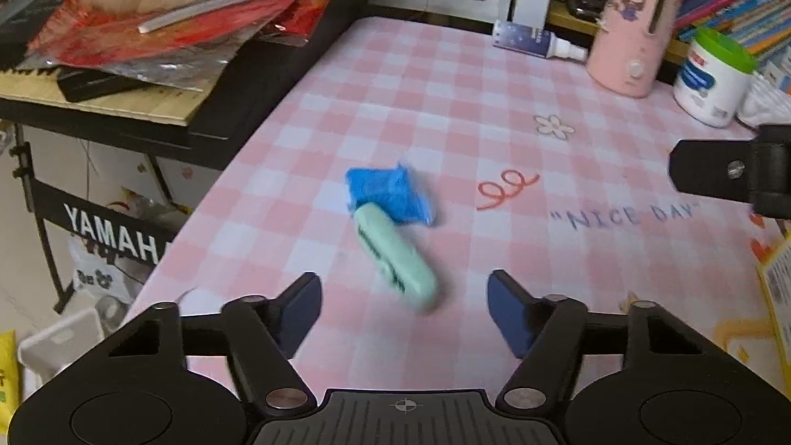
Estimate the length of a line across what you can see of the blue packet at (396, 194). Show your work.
Physical span ≈ 4.6 cm
Edges: (350, 194), (425, 194)
Span in pixels = 425 - 350 = 75 px
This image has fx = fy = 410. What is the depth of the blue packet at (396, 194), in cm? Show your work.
Depth = focal length * physical span / span in pixels = 410 * 4.6 / 75 = 25.1 cm
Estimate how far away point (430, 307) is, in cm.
21.6
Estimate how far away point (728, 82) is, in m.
0.35
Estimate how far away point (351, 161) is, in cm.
29.8
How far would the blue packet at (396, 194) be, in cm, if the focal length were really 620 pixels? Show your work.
Depth = focal length * physical span / span in pixels = 620 * 4.6 / 75 = 38.0 cm
